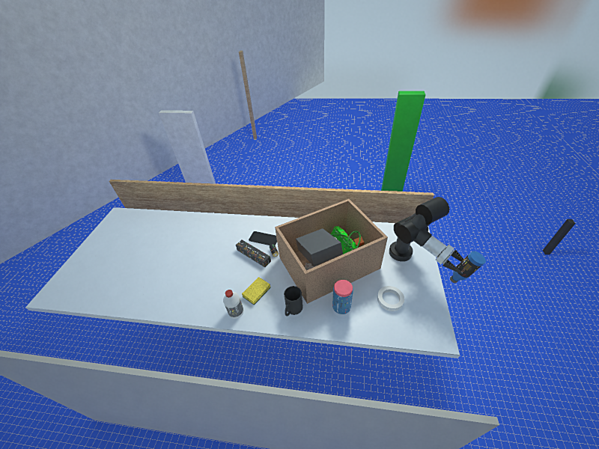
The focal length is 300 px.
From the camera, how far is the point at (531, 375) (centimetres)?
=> 188 centimeters
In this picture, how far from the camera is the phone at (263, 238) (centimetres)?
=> 160 centimeters
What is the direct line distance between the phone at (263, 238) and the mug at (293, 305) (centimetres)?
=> 49 centimeters
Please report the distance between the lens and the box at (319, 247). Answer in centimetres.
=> 124 centimeters
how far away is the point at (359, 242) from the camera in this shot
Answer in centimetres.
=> 137 centimeters
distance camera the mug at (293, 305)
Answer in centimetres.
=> 122 centimeters
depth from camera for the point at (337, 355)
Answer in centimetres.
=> 204 centimeters
